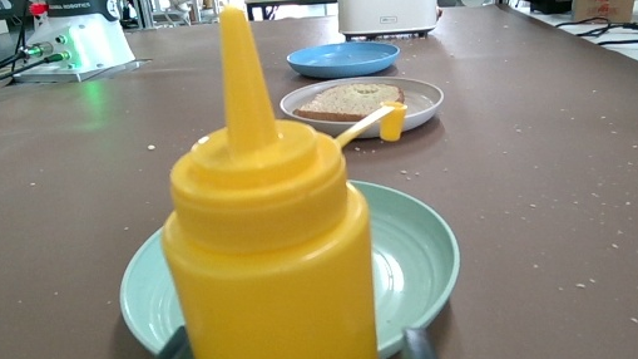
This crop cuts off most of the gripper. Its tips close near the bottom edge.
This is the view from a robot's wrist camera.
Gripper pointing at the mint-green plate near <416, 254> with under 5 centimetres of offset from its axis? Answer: No
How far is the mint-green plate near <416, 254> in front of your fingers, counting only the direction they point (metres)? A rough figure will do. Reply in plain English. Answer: Only counting the approach direction, the mint-green plate near <416, 254> is forward of the fingertip plane by 0.14 metres.
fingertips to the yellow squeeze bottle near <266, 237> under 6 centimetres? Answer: No
